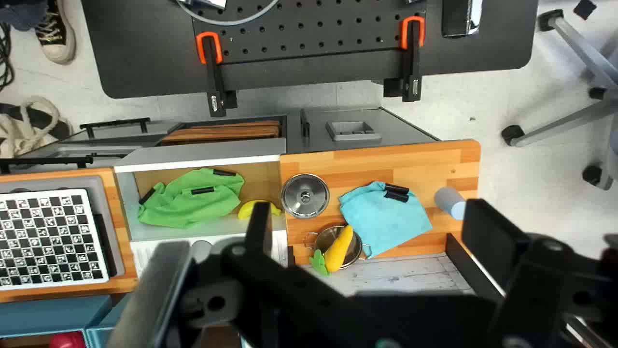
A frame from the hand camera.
In this image, the depth of the wooden counter seen at <425, 162> is roughly 72 cm.
The width of the blue towel seen at <386, 217> is 14 cm.
Between the blue towel seen at <386, 217> and the wooden counter seen at <425, 162>, the distance is 14 cm.
